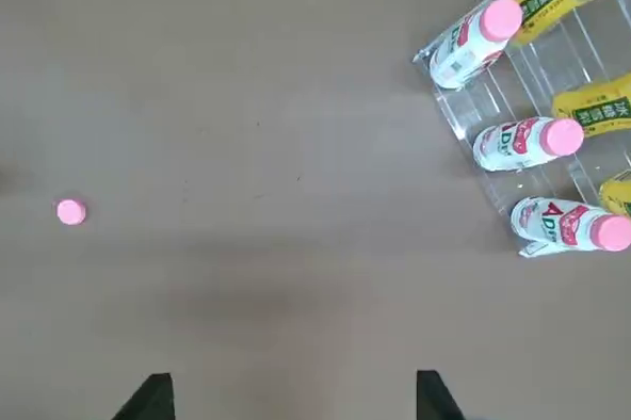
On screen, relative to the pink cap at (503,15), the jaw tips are lower.
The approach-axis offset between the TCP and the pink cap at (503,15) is 29 cm.
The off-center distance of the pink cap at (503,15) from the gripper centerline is 19 cm right.
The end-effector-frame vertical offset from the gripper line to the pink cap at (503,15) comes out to 24 cm up.
